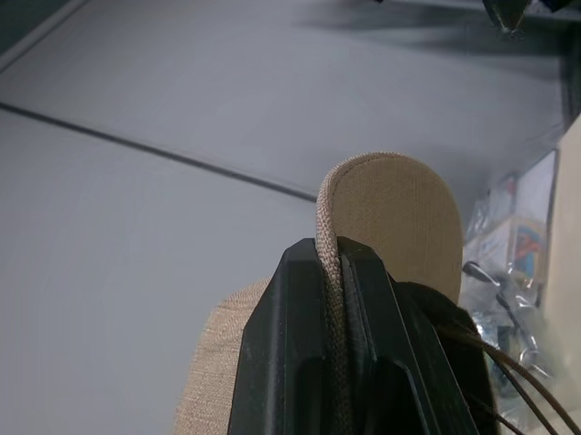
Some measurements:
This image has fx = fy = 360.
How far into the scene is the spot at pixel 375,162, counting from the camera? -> 0.121 meters.
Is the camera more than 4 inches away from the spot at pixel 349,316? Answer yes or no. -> No.
